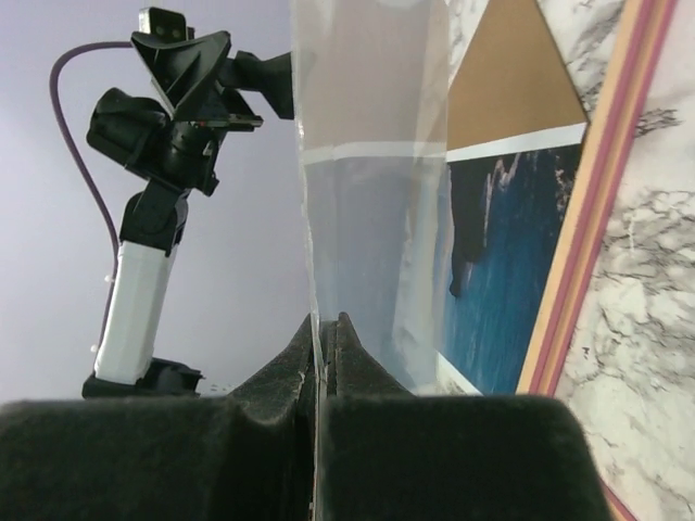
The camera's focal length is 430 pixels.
[INFO] the spot at pixel (479, 64) distance from lens: 527 mm
[INFO] camera depth of the spot at pixel (500, 78): 475 mm
[INFO] the spot at pixel (635, 144) distance from viewpoint: 291 mm
[INFO] the spot at pixel (624, 366) distance to camera: 290 mm
[INFO] viewer distance to the spot at pixel (249, 357): 891 mm
[INFO] d(the spot at pixel (81, 125), the spot at pixel (249, 357)): 535 mm
[INFO] more remote of the spot at pixel (81, 125) and the spot at pixel (517, 201): the spot at pixel (81, 125)
